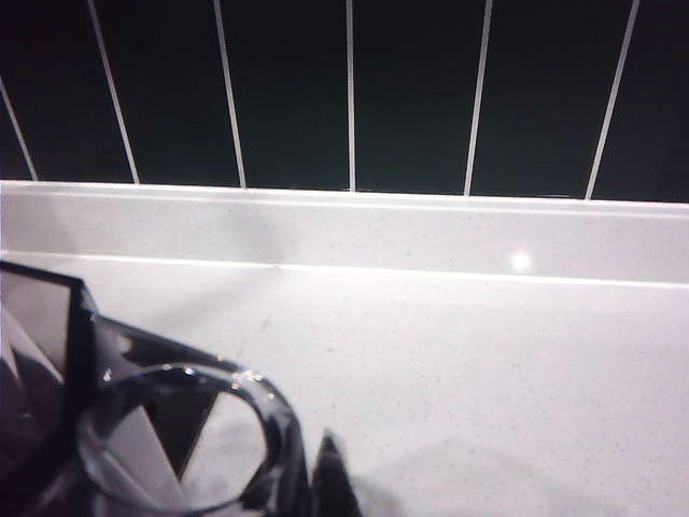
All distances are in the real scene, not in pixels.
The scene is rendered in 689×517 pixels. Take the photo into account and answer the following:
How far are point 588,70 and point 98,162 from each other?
318 mm

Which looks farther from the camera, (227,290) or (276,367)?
(227,290)

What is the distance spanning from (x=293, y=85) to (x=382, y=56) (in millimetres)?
57

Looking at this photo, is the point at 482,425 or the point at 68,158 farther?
the point at 68,158

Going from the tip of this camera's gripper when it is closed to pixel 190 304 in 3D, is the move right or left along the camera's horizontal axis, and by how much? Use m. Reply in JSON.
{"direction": "left", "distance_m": 0.096}

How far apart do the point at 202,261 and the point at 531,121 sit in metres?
0.242

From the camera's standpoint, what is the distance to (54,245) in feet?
1.204

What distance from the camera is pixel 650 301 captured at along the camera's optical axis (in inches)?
12.47

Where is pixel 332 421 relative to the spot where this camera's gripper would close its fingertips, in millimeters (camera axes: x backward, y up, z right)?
(-142, -43, 0)

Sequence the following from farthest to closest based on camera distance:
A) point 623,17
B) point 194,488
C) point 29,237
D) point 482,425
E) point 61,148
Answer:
point 29,237
point 61,148
point 623,17
point 482,425
point 194,488

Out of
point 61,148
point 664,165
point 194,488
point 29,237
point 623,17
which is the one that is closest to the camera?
point 194,488

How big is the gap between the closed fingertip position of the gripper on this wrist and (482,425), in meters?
0.162

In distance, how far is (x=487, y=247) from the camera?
0.330m

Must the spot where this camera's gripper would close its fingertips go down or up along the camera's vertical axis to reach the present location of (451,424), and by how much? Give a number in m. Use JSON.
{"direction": "down", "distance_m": 0.043}

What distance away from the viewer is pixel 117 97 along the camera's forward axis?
316 millimetres

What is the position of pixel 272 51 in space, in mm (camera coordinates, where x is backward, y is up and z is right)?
(-290, 122, -46)

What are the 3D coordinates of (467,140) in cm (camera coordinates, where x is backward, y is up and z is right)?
(-30.6, 7.3, 7.3)

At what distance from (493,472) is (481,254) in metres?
0.155

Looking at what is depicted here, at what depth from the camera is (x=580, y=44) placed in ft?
0.887

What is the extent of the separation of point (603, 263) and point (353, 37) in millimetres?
216

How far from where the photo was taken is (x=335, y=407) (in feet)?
0.802

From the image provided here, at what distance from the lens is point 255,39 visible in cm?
28.8

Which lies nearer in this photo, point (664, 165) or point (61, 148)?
point (664, 165)

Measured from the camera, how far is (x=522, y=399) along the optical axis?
9.80 inches

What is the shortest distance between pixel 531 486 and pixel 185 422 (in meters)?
0.157

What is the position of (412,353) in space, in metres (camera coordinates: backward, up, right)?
(-0.278, -0.055, 0.035)

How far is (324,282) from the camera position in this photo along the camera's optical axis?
0.339 metres
